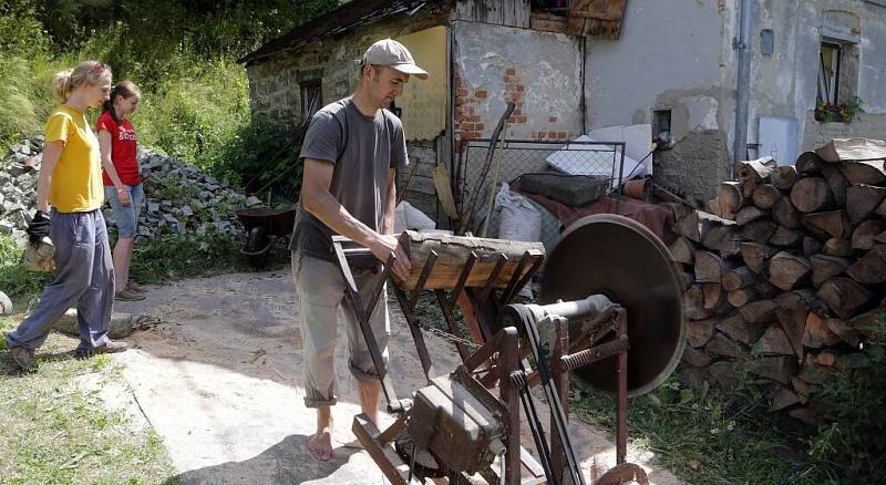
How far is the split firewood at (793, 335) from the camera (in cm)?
411.7
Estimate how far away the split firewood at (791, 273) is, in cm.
406.2
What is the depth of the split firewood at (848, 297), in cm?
382.2
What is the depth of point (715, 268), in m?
4.43
